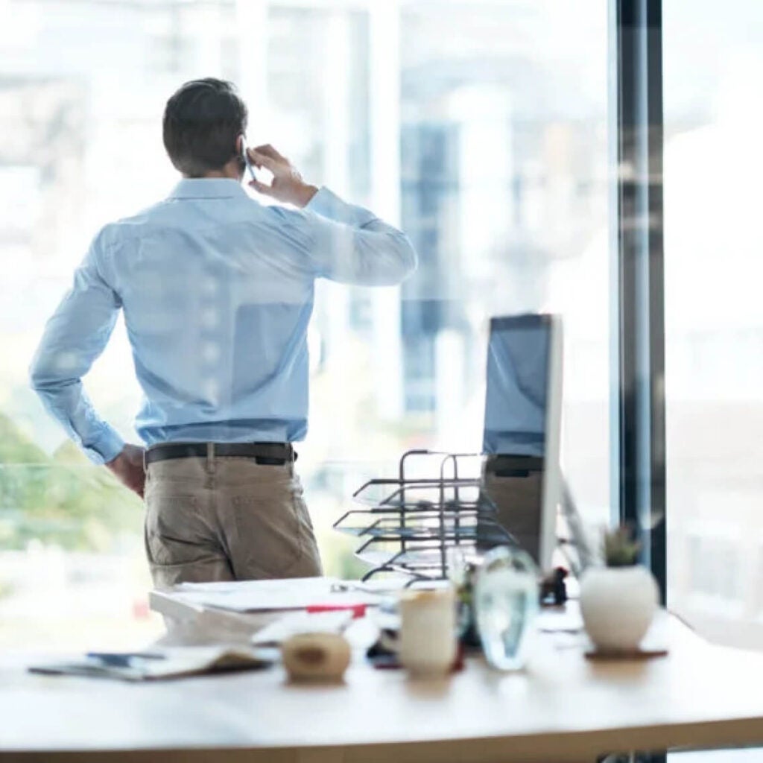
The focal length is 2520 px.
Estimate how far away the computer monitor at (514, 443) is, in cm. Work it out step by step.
Opposite edges: (556, 315), (542, 572)
Real size across the view ~ 39.9 cm
Size in pixels = sqrt((556 - 542)**2 + (572 - 315)**2) = 257 px
Depth = focal length * real size / size in pixels = 2520 * 39.9 / 257 = 391.2 cm
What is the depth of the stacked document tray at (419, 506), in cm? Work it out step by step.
Opposite edges: (336, 519), (485, 519)
Real size across the view ~ 25.3 cm
Size in pixels = 485 - 336 = 149 px
Depth = focal length * real size / size in pixels = 2520 * 25.3 / 149 = 427.9 cm
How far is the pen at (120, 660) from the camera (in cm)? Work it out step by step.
Opposite edges: (86, 657), (165, 658)
Real size across the view ~ 10.1 cm
Size in pixels = sqrt((165 - 86)**2 + (658 - 657)**2) = 79 px
Depth = focal length * real size / size in pixels = 2520 * 10.1 / 79 = 322.2 cm
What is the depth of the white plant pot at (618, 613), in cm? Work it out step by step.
Opposite edges: (618, 567), (618, 651)
Real size across the view ~ 11.0 cm
Size in pixels = 651 - 567 = 84 px
Depth = focal length * real size / size in pixels = 2520 * 11.0 / 84 = 330.0 cm
